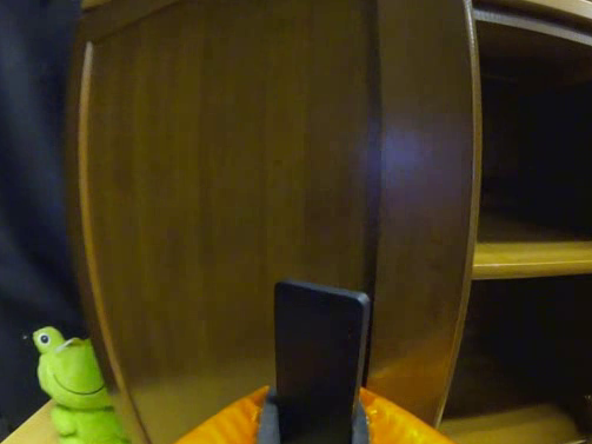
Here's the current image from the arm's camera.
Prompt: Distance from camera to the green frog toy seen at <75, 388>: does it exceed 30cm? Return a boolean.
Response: true

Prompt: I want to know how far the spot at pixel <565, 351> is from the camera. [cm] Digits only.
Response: 39.7

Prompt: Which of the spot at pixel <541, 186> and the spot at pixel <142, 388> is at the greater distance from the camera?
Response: spot at pixel <541, 186>

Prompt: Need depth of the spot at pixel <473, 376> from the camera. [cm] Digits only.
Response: 50.7

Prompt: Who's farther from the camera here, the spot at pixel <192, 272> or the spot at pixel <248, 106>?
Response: spot at pixel <192, 272>

